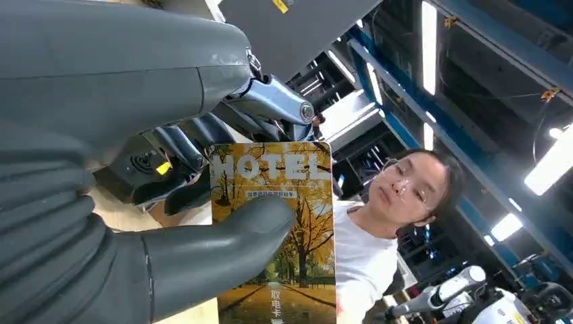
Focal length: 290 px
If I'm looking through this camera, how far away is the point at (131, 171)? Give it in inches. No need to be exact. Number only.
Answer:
15
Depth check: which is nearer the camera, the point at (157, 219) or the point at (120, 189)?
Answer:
point at (120, 189)
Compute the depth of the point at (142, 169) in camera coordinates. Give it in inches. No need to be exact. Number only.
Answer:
16
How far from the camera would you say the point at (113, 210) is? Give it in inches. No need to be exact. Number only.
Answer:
15
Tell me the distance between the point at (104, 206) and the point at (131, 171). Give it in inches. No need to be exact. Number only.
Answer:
2
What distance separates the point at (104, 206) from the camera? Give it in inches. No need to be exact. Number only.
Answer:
14
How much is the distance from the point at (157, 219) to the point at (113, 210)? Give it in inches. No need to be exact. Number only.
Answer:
3
